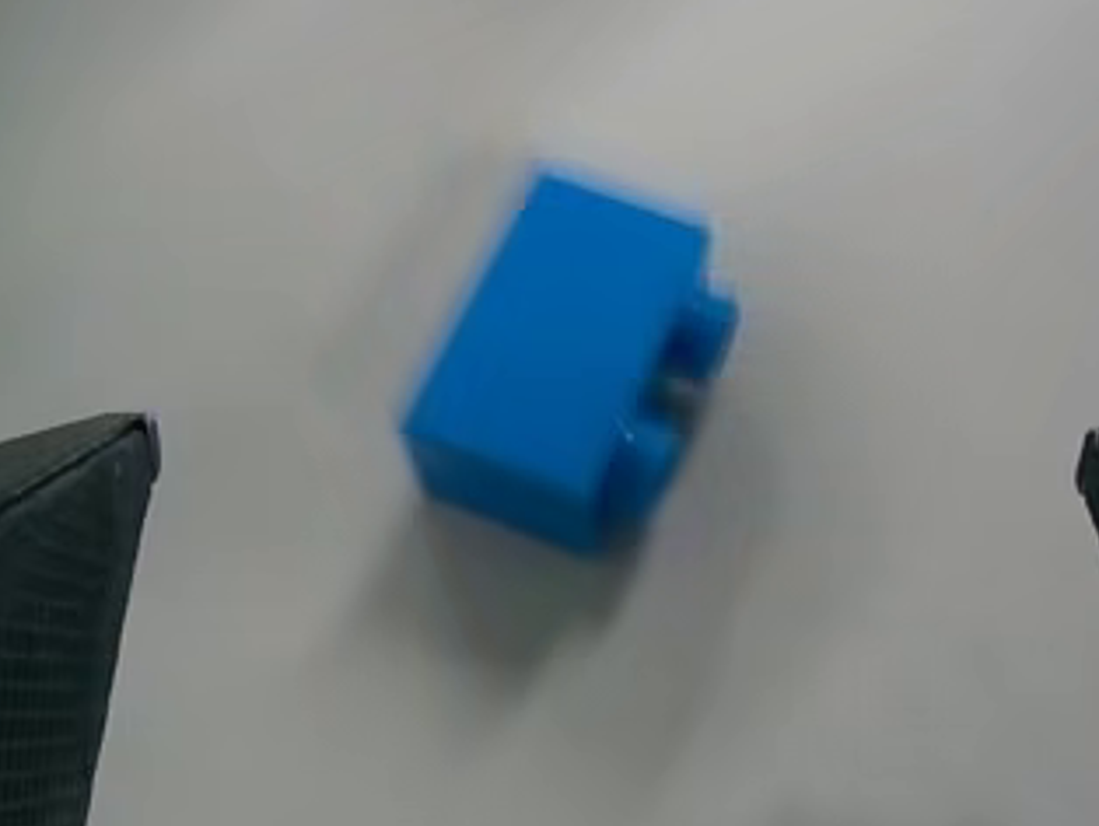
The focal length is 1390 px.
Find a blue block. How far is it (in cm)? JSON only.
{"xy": [551, 414], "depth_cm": 13.3}
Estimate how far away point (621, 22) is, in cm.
17.1
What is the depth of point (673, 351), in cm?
14.5
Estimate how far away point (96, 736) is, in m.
0.089
